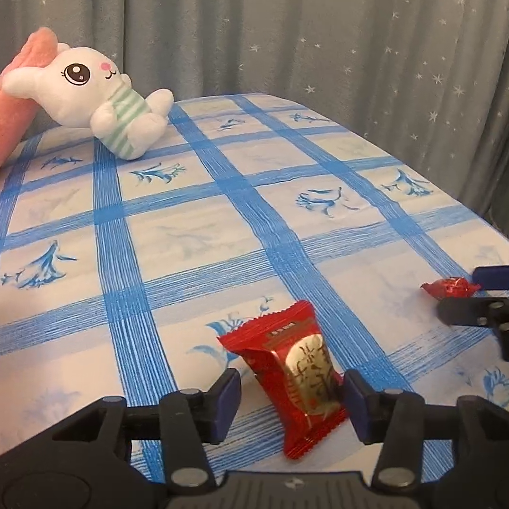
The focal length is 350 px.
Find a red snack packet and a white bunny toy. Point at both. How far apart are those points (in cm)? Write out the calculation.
Red snack packet: at (283, 346), depth ≈ 14.6 cm
White bunny toy: at (83, 90), depth ≈ 25.6 cm
Gap across the image ≈ 29.3 cm
Depth gap = 25.6 - 14.6 = 11.0 cm
Straight-line distance = √(gap across the image² + depth gap²) = √(29.3² + 11.0²) = 31.3 cm
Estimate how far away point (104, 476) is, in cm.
5.5
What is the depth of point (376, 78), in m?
0.789
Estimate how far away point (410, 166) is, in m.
1.007
